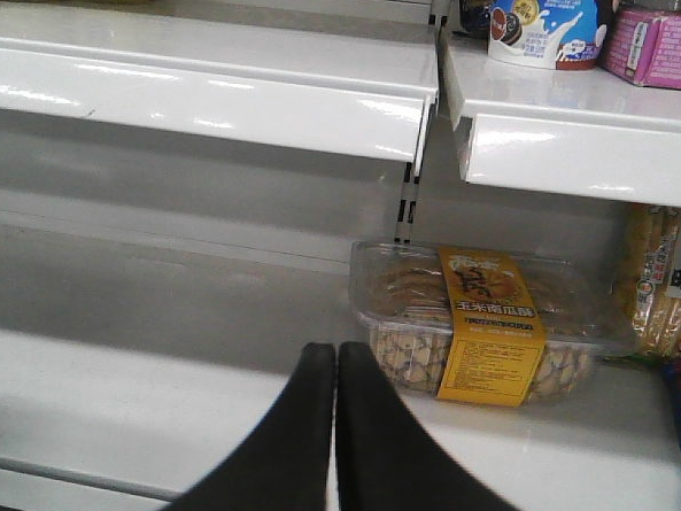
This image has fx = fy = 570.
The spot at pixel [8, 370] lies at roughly fifty centimetres from the camera.
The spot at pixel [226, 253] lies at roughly seventy-one centimetres from the camera.
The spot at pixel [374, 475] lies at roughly seven centimetres from the camera.
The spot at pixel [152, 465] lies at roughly forty-three centimetres from the camera.
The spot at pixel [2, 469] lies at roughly forty-two centimetres from the camera.
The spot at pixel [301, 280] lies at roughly sixty-eight centimetres from the camera.
